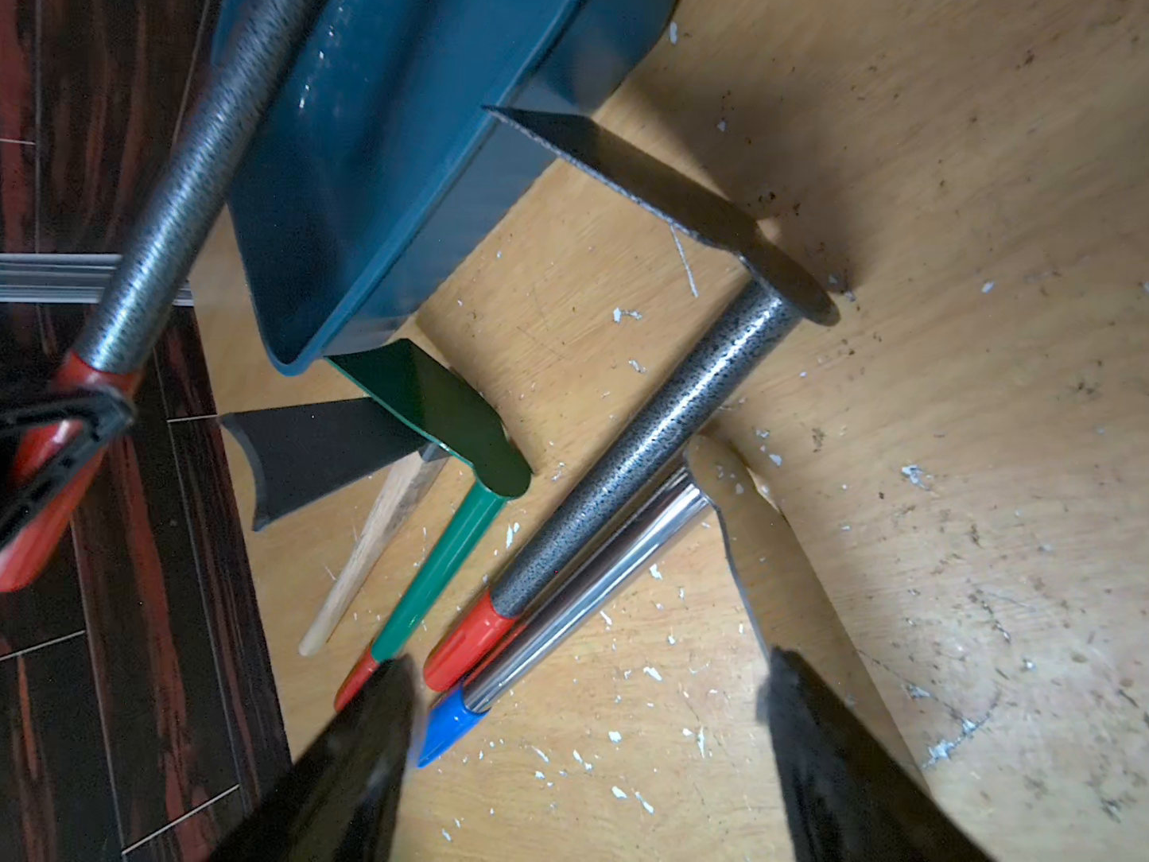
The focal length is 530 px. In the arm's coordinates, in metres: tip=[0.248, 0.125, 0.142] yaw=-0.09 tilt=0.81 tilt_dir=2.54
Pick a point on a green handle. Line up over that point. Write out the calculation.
Green handle: at (473, 518)
Going straight down, the gripper lands at: (832, 501)
Gap right in the image ≈ -0.190 m
Gap up in the image ≈ -0.046 m
Image right, in the arm's axes = (cos(yaw), sin(yaw)) = (cos(-0.09), sin(-0.09)) = (0.996, -0.090)
Image up, in the arm's axes = (-sin(yaw), cos(yaw)) = (0.090, 0.996)
Move = gap right × image right + gap up × image up = -0.190 × (0.996, -0.090) + (-0.046) × (0.090, 0.996) = (-0.193, -0.029) m
New position = tip + move = (0.248, 0.125) + (-0.193, -0.029) = (0.055, 0.096) m
Distance to move = √((-0.193)² + (-0.029)²) = 0.195 m
Lined up to begin with (within 0.02 m)? 0.195 ≥ 0.02, so no
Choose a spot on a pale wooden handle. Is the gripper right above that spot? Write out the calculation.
Pale wooden handle: at (409, 479)
Going straight down, the gripper lands at: (832, 501)
Gap right in the image ≈ -0.255 m
Gap up in the image ≈ -0.036 m (as if seen from straight overhead; perspective puts the point's pixel above the landing spot)
Image right, in the arm's axes = (cos(yaw), sin(yaw)) = (cos(-0.09), sin(-0.09)) = (0.996, -0.090)
Image up, in the arm's axes = (-sin(yaw), cos(yaw)) = (0.090, 0.996)
Move = gap right × image right + gap up × image up = -0.255 × (0.996, -0.090) + (-0.036) × (0.090, 0.996) = (-0.257, -0.013) m
New position = tip + move = (0.248, 0.125) + (-0.257, -0.013) = (-0.009, 0.112) m
Distance to move = √((-0.257)² + (-0.013)²) = 0.257 m
Lined up (within 0.02 m)? 0.257 ≥ 0.02, so no
